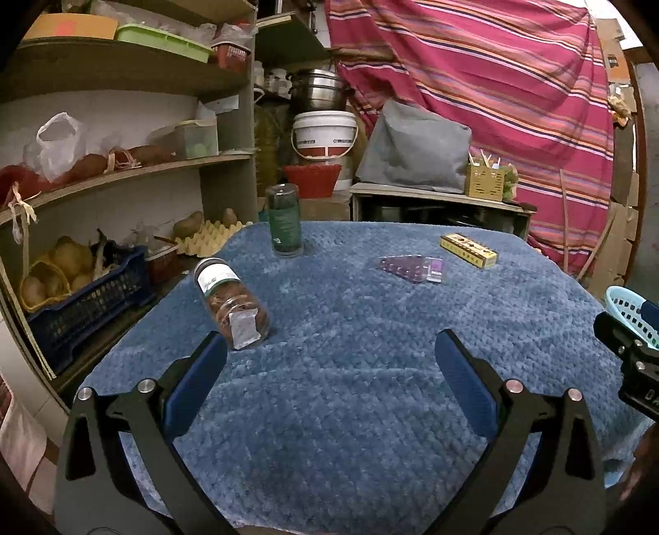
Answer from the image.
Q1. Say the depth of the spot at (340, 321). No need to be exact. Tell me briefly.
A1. Roughly 289 mm from the viewpoint.

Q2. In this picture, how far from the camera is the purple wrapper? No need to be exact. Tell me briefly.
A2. Depth: 398 mm.

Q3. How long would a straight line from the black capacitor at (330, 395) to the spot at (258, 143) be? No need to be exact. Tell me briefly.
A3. I don't see any black capacitor in this image.

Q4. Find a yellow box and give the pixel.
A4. (468, 250)

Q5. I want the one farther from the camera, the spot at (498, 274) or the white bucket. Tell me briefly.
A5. The white bucket, I'd say.

